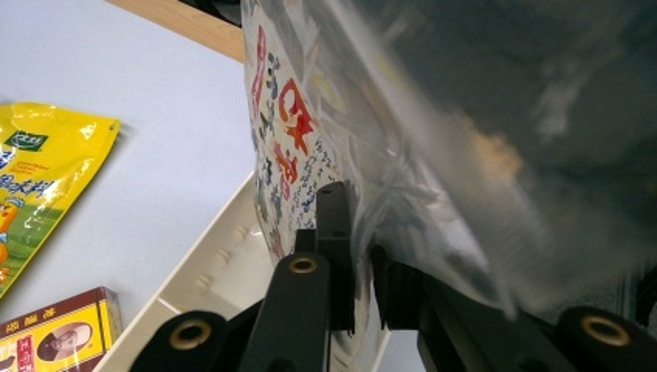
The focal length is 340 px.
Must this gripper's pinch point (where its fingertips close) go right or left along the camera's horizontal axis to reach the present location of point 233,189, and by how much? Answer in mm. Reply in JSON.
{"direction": "left", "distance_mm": 101}

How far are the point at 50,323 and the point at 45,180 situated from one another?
13.3cm

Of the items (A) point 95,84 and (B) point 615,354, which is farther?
(A) point 95,84

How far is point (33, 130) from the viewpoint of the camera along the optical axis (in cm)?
32.6

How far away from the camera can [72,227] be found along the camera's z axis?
11.52 inches

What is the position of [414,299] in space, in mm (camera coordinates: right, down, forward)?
(20, 26, 76)

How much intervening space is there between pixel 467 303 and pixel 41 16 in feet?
1.88

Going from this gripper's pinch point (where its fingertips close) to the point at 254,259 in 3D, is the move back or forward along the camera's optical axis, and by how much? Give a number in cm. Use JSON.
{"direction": "forward", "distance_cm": 18.1}

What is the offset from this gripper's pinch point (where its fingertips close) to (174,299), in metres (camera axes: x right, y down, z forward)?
(-0.119, 0.075, 0.128)

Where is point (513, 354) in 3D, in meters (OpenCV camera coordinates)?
(0.027, 0.025, 0.049)

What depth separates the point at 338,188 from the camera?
97 millimetres

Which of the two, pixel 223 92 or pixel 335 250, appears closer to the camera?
pixel 335 250

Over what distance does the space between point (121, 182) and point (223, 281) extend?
143 millimetres

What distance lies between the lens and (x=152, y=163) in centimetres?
33.3

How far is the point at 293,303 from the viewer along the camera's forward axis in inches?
2.32

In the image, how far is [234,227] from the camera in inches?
11.11

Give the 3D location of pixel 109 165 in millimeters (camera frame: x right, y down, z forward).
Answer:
(-213, -20, 327)

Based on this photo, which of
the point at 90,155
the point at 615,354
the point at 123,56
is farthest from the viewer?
the point at 123,56

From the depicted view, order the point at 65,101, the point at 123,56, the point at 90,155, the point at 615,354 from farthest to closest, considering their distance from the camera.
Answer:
the point at 123,56 > the point at 65,101 > the point at 90,155 > the point at 615,354

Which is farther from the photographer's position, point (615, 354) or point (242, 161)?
point (242, 161)

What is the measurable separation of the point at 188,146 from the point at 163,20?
21.9 centimetres

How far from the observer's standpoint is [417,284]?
0.244 feet

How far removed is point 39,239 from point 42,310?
2.63 inches

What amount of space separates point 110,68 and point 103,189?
16.4 cm

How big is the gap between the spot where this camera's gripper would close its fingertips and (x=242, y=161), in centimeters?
25.4

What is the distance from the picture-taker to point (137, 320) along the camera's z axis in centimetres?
21.5

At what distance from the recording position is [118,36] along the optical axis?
0.42 m
